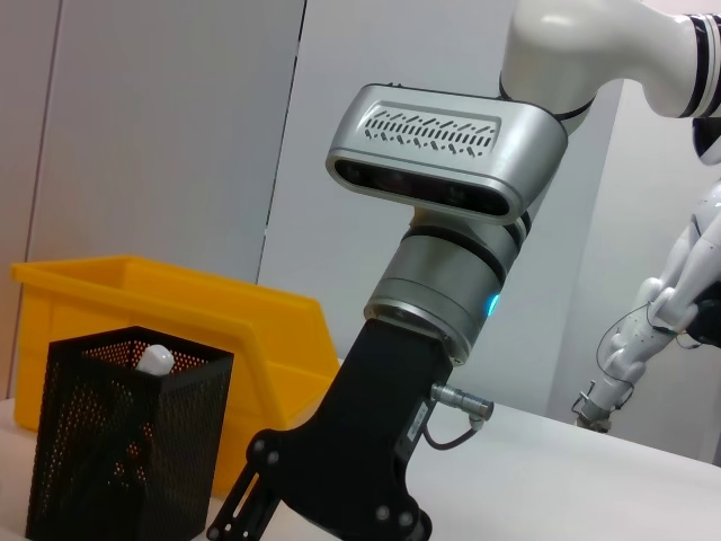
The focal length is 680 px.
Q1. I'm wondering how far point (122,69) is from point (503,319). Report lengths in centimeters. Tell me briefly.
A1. About 51.7cm apart.

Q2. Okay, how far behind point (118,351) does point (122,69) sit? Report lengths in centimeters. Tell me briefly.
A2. Close to 18.5cm.

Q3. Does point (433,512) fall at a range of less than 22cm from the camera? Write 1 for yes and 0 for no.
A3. 0

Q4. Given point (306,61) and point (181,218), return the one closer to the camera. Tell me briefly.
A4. Point (181,218), it seems.

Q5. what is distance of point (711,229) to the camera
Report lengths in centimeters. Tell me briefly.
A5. About 179.3cm from the camera.

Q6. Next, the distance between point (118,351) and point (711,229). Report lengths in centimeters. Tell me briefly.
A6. Around 175.1cm.

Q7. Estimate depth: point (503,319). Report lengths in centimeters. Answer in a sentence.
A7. It's 85.2cm away.

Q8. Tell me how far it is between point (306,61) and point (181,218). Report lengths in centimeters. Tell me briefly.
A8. Roughly 29.9cm in a straight line.

